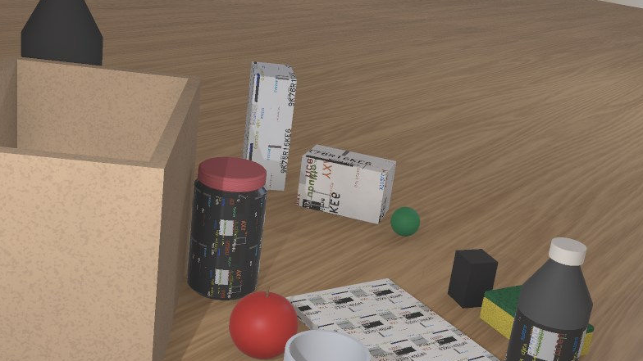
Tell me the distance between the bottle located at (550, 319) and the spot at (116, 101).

approximately 490 mm

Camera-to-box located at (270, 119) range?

approximately 1175 mm

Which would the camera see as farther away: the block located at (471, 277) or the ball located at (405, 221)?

the ball

